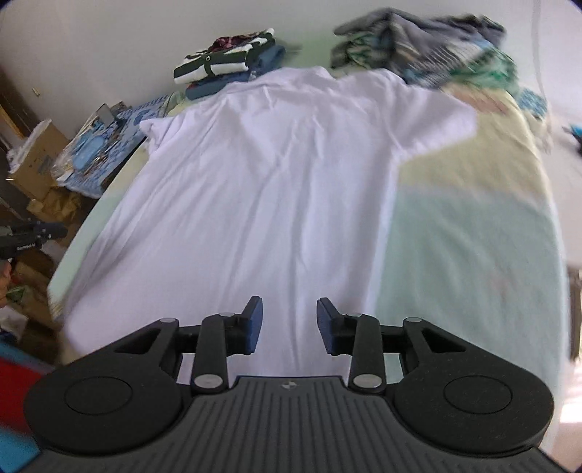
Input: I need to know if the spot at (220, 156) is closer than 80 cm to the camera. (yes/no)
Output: yes
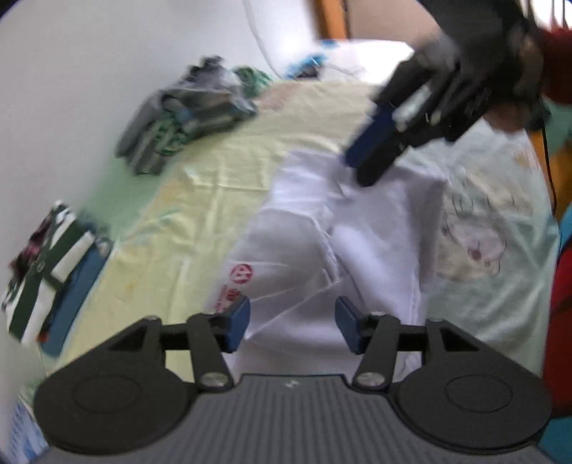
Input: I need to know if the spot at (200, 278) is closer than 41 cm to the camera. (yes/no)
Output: yes
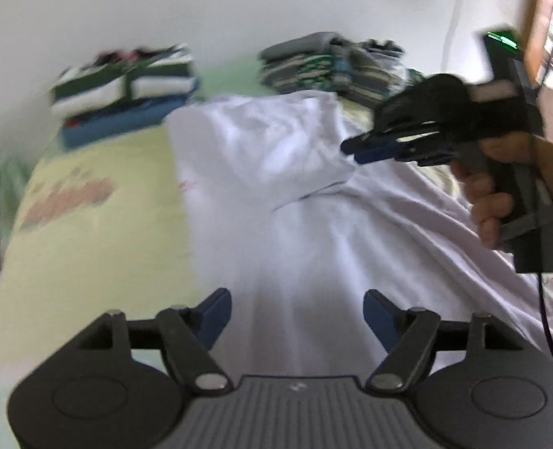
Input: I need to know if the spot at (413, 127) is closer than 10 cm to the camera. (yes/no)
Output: no
